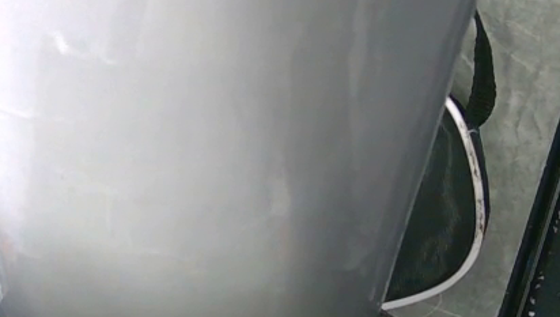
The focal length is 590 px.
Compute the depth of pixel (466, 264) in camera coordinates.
About 24.5 centimeters
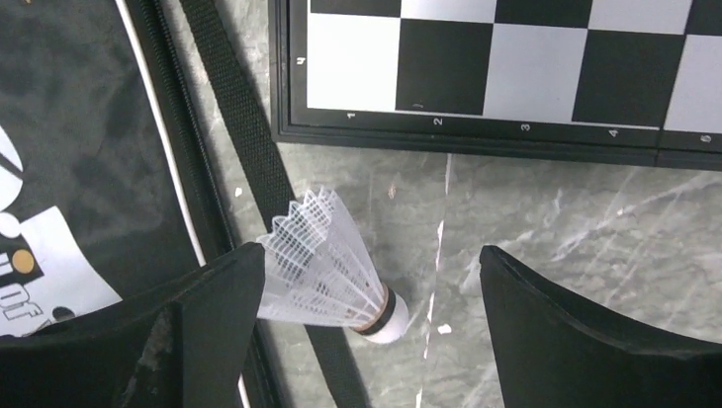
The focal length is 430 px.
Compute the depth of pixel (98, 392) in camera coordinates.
About 6.6 centimeters
